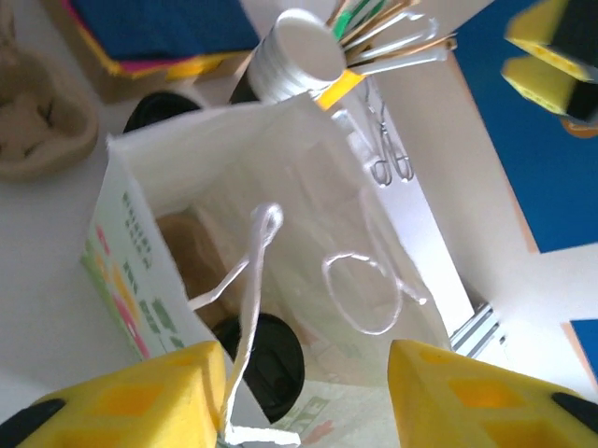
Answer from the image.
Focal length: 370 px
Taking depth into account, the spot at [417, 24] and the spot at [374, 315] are 394 mm apart.
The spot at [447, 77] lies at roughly 665 mm from the camera.
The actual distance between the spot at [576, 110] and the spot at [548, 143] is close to 314 mm.
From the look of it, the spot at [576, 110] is 309 mm from the camera.
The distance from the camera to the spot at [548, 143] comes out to 577 mm.
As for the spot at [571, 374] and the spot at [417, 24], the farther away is the spot at [571, 374].
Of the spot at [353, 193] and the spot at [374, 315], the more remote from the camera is the spot at [374, 315].
